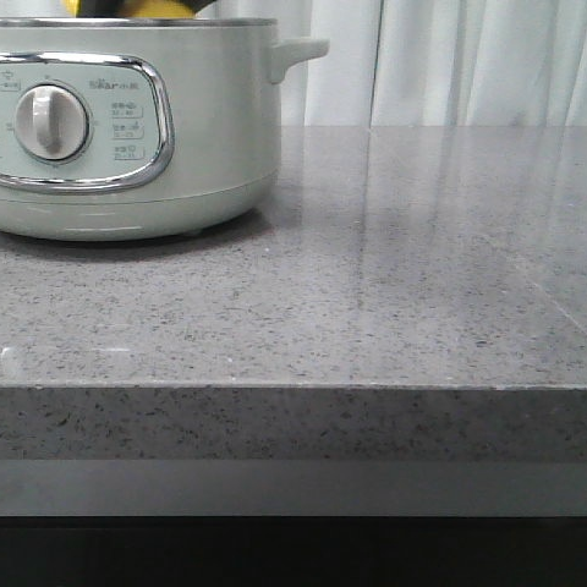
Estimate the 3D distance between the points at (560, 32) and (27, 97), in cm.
78.5
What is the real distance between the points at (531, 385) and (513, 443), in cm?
2.8
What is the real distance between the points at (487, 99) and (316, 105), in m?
0.231
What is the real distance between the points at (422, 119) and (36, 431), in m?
0.740
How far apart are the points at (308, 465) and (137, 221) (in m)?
0.172
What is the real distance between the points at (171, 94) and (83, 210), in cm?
8.3
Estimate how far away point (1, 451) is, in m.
0.263
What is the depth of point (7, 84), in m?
0.326
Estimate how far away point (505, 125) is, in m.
0.831
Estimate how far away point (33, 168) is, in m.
0.335
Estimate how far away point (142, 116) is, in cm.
33.1
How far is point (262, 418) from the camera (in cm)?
25.6
